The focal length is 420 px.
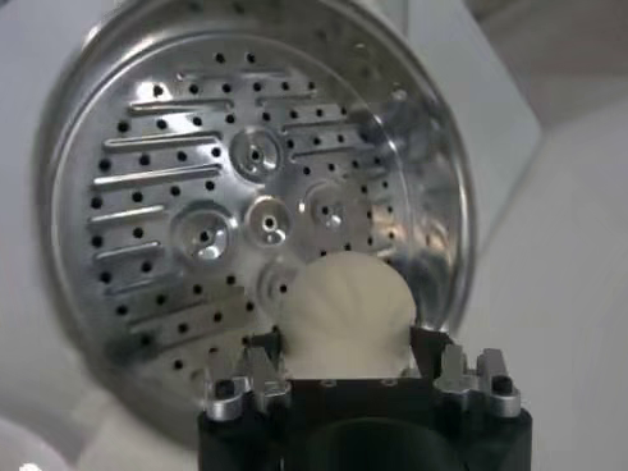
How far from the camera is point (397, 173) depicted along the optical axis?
371mm

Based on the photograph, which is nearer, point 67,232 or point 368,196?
point 67,232

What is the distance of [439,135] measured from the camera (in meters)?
0.34

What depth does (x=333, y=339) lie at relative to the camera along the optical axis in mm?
226

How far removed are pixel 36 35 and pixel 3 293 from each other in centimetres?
23.4

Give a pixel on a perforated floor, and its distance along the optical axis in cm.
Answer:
[174, 167], 29.5 cm

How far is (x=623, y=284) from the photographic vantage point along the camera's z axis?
17.63 inches

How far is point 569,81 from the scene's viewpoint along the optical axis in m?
0.81

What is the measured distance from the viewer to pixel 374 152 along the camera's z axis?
37.0cm

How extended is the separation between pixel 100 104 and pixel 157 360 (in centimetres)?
16.7

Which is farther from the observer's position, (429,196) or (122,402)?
(429,196)

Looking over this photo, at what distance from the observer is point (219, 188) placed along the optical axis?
0.31 metres

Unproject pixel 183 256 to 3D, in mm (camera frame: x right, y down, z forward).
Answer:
(-90, 15, 294)

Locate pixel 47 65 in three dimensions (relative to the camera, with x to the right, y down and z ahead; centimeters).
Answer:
(-24.4, -15.5, 39.6)

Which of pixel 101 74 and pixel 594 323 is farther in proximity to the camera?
pixel 594 323

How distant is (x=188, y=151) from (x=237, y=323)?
5.01 inches

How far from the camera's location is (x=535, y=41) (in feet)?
3.45

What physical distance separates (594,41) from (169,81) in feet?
3.07
